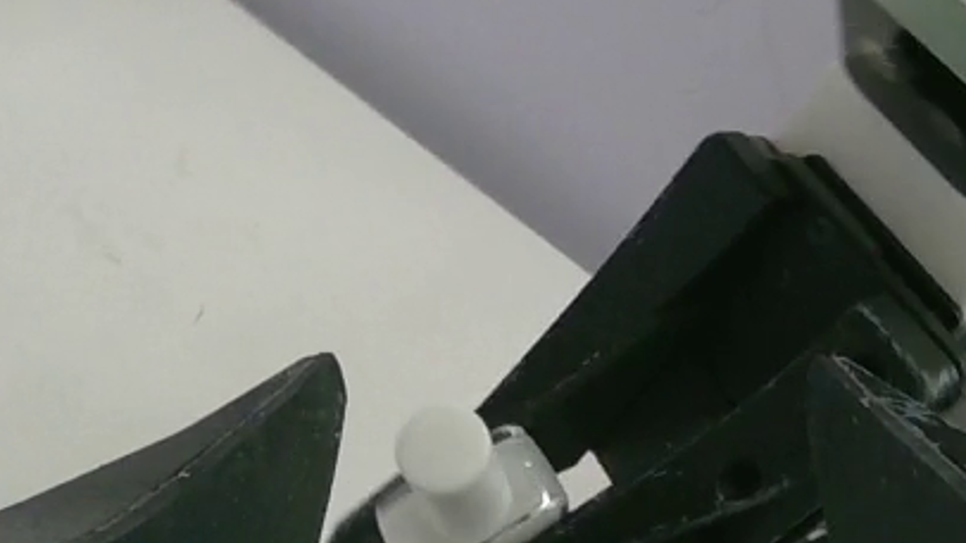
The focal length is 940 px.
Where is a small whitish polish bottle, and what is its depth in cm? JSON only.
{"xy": [479, 491], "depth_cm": 15.9}
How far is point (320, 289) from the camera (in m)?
0.672
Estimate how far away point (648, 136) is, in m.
0.801
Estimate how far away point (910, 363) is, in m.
0.172
